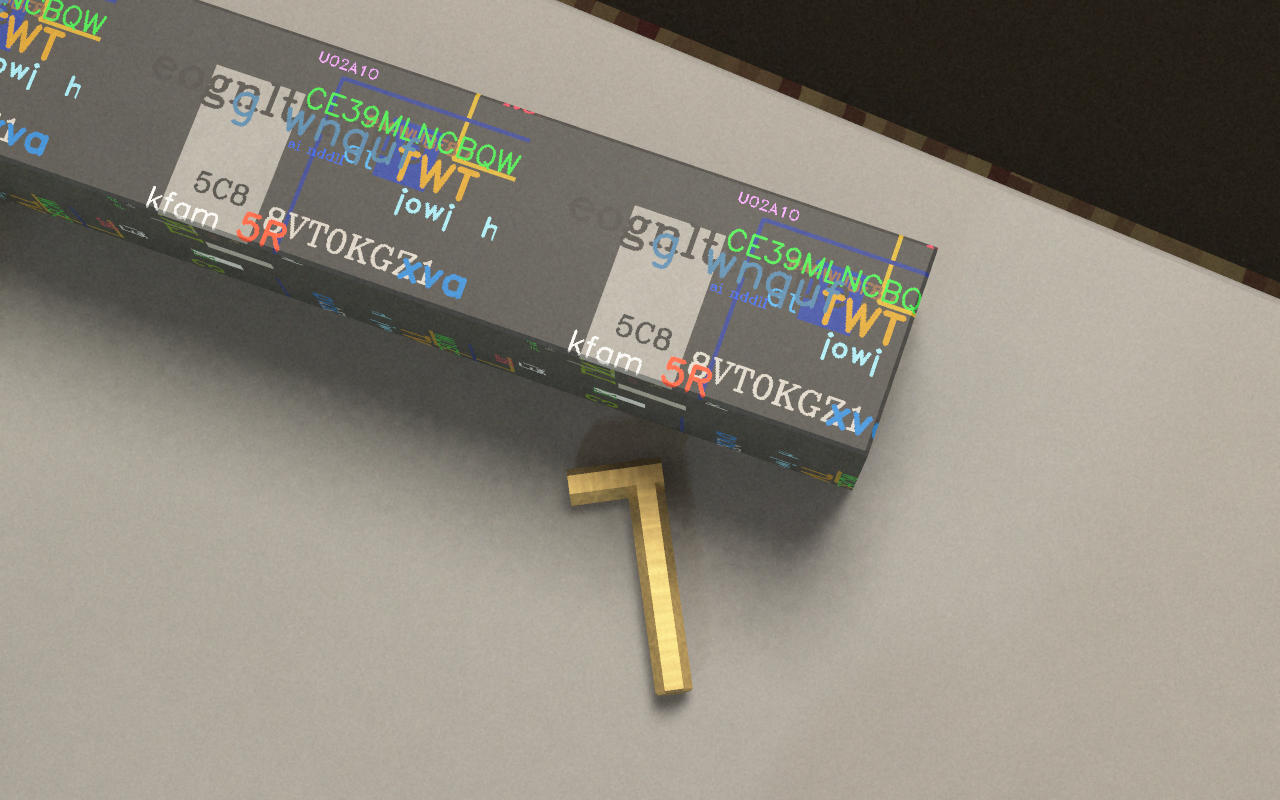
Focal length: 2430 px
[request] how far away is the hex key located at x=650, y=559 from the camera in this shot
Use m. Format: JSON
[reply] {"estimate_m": 0.486}
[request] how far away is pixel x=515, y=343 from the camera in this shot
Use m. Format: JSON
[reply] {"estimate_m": 0.468}
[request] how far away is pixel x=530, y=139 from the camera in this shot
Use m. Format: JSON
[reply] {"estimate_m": 0.469}
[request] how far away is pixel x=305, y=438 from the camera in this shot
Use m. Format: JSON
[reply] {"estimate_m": 0.498}
